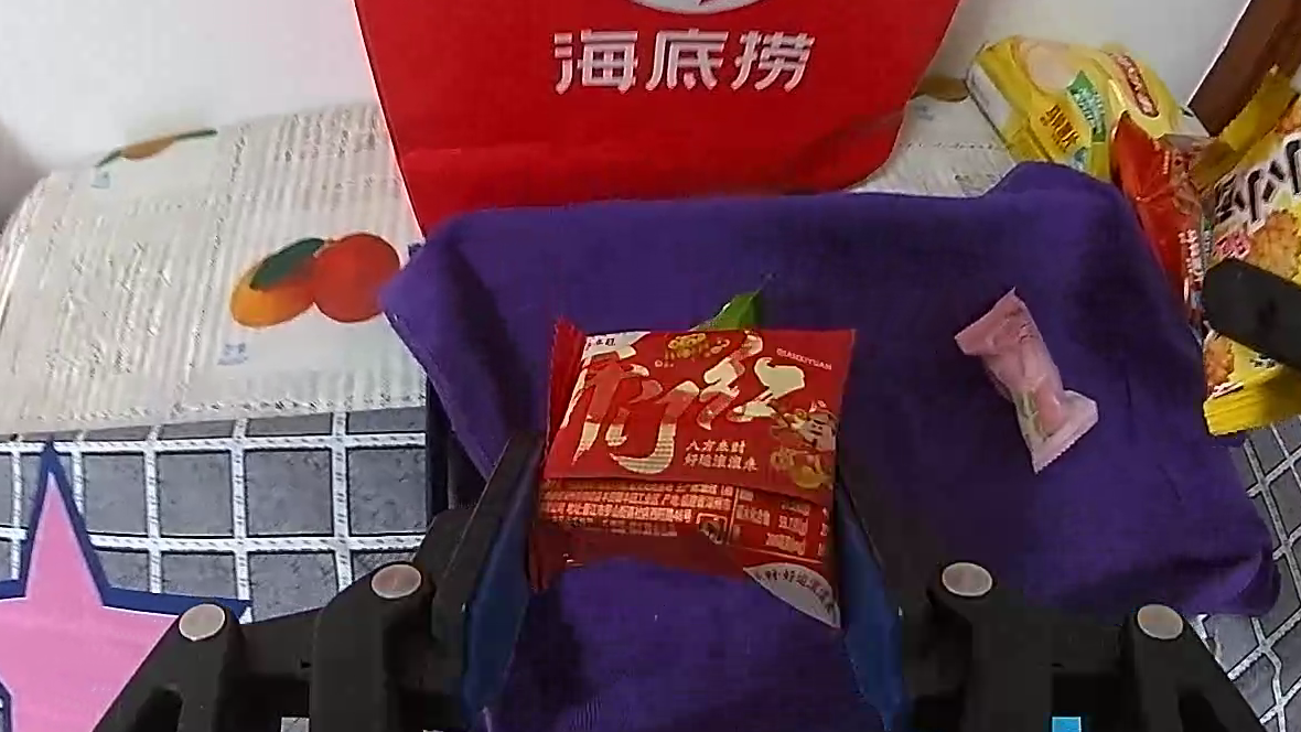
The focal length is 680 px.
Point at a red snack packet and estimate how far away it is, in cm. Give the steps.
Location: (692, 450)
Edge pixels: (545, 463), (834, 478)
Span in the image = sqrt((834 - 545)^2 + (478 - 463)^2) = 289 px
True span: about 4.5 cm
Depth = focal length * true span / span in the image = 680 * 4.5 / 289 = 10.6 cm
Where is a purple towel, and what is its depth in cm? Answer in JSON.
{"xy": [656, 685], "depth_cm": 18.7}
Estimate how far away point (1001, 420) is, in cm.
26.0
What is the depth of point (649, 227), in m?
0.263
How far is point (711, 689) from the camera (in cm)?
18.8
